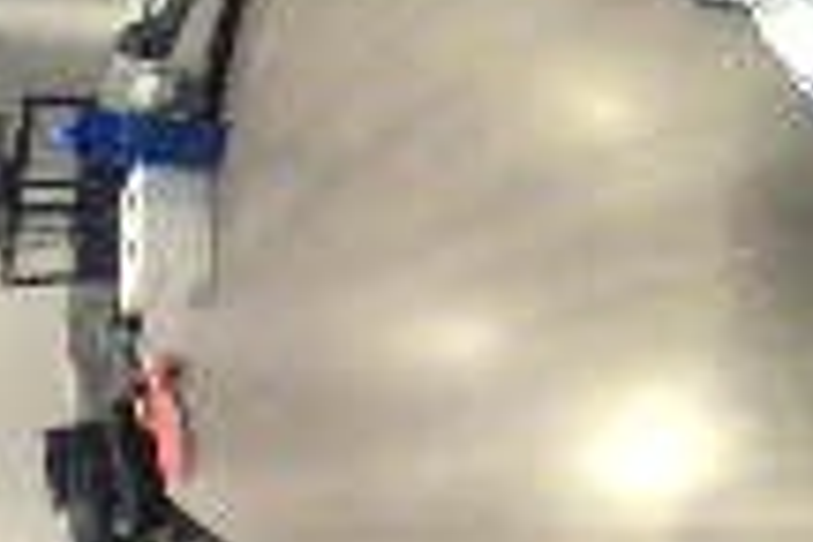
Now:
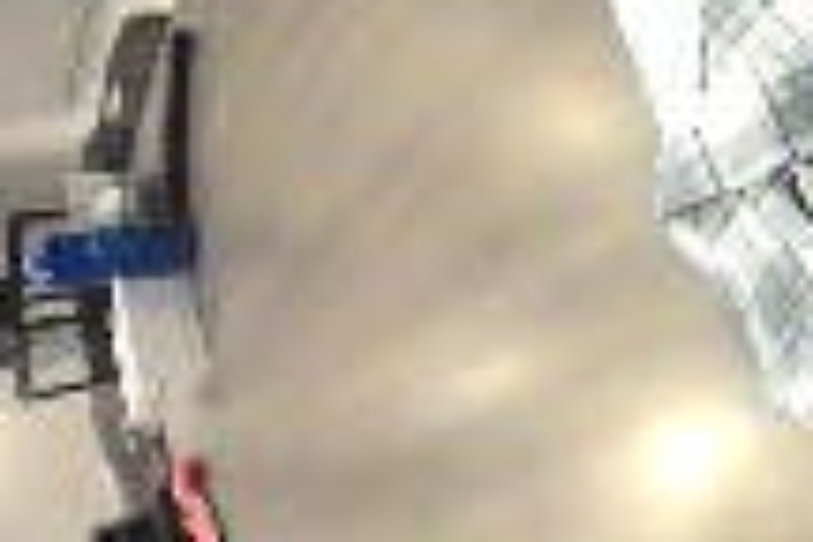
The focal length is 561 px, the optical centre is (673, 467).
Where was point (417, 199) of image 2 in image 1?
[460, 135]
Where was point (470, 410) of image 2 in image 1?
[473, 335]
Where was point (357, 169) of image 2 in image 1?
[405, 98]
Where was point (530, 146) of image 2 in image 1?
[579, 105]
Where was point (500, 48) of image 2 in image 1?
[568, 14]
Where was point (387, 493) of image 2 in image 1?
[372, 407]
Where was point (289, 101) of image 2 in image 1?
[348, 25]
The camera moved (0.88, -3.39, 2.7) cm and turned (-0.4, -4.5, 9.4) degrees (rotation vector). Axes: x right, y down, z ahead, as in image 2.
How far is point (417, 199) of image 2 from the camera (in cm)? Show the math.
Match in image 1: (460, 135)
Lens distortion: too large to triangulate
Depth by eye: about 32.1 cm
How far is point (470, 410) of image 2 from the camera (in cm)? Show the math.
Match in image 1: (473, 335)
Lens distortion: too large to triangulate
Depth by eye: about 33.8 cm
